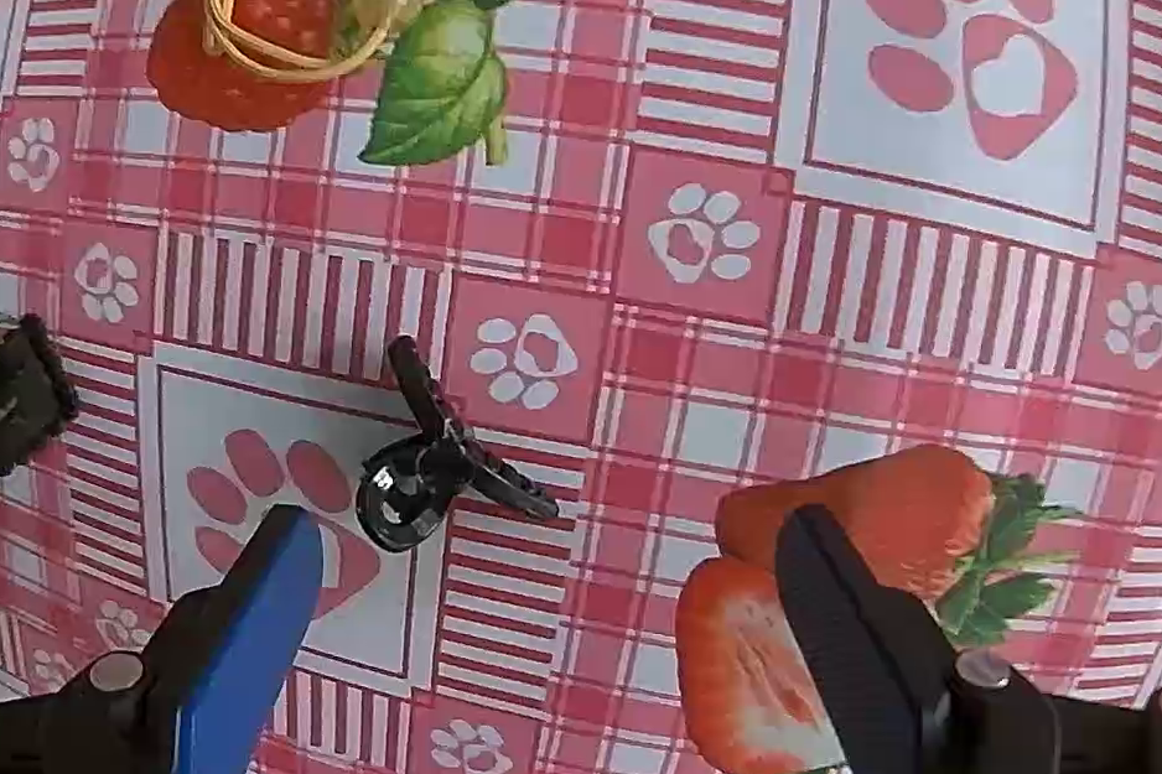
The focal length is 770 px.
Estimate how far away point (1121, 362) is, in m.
0.127
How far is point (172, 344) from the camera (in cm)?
15.6
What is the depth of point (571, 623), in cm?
15.1
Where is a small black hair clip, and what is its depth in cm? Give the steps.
Pixel: (418, 474)
Endpoints: (363, 528), (471, 432)
Span in the image = sqrt((471 - 363)^2 + (528 - 432)^2) = 144 px
Real span ≈ 2.6 cm
Depth = focal length * real span / span in the image = 770 * 2.6 / 144 = 13.9 cm
